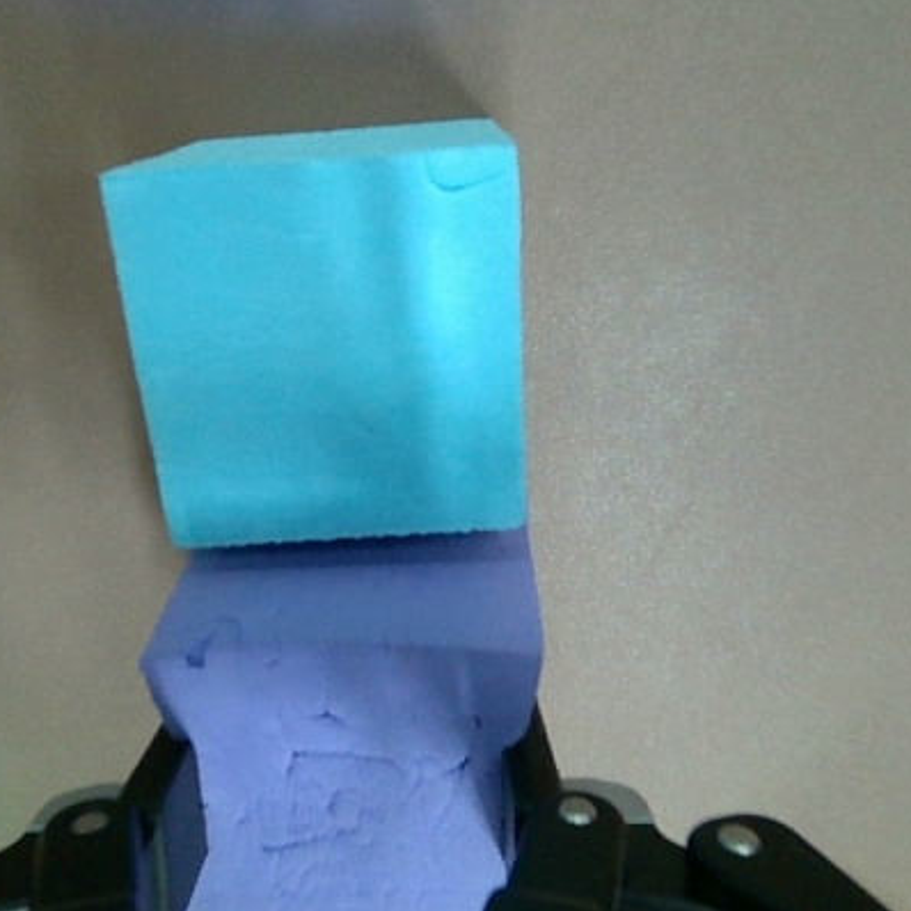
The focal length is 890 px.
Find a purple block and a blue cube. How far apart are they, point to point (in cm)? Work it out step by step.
Purple block: pixel (346, 683), depth ≈ 13.3 cm
Blue cube: pixel (321, 282), depth ≈ 13.0 cm
Gap across the image ≈ 6.0 cm
Depth gap = 13.3 - 13.0 = 0.3 cm
Total distance = sqrt(gap across the image^2 + depth gap^2) = sqrt(6.0^2 + 0.3^2) = 6.0 cm
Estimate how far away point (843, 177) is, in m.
0.180
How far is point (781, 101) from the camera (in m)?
0.175
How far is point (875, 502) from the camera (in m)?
0.206
